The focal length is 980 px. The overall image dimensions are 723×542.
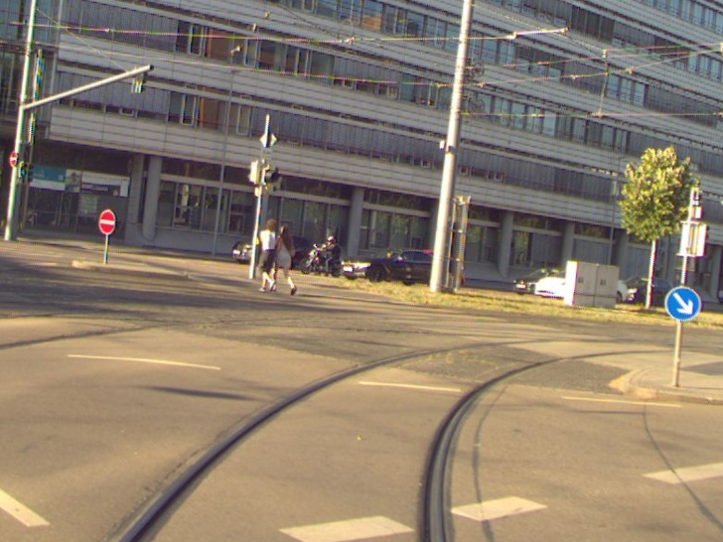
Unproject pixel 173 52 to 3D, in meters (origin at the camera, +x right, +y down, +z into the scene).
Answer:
(-8.83, -9.84, 44.77)

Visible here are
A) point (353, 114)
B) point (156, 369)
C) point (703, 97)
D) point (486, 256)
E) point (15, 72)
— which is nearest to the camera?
point (156, 369)

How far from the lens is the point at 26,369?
8.61 m

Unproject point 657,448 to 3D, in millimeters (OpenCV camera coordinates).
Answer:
(2519, 1466, 8938)

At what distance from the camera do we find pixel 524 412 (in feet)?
33.4

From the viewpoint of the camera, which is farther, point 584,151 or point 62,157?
point 584,151

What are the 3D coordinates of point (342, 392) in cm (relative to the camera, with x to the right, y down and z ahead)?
(-21, 116, 986)

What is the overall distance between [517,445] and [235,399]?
2.40 metres

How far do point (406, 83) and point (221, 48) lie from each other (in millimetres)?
10544

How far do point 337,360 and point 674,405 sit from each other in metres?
3.93

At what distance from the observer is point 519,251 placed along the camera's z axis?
63.7 meters

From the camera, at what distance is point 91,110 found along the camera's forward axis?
4309cm

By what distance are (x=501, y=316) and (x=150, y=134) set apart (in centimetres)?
2365

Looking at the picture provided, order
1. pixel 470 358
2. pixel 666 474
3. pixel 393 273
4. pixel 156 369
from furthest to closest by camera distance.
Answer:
1. pixel 393 273
2. pixel 470 358
3. pixel 156 369
4. pixel 666 474

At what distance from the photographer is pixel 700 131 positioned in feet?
238

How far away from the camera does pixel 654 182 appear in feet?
123

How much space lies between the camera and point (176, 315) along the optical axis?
15544mm

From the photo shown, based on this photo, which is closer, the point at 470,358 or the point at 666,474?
the point at 666,474

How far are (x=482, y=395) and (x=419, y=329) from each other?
25.3 feet

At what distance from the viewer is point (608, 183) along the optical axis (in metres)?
65.8

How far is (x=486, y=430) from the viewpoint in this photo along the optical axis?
8.80 metres

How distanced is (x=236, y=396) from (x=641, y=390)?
237 inches

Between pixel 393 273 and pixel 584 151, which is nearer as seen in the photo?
pixel 393 273
